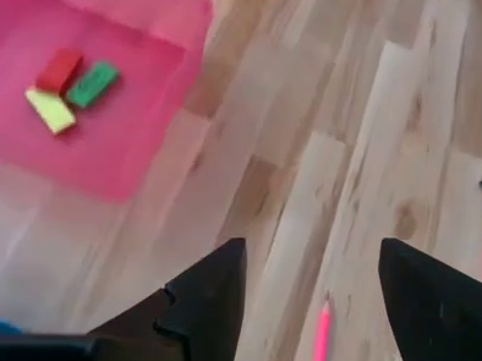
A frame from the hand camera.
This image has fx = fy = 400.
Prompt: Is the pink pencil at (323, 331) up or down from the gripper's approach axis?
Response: It's down in the gripper's frame.

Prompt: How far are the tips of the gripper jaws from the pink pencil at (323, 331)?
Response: Something like 0.225 m.

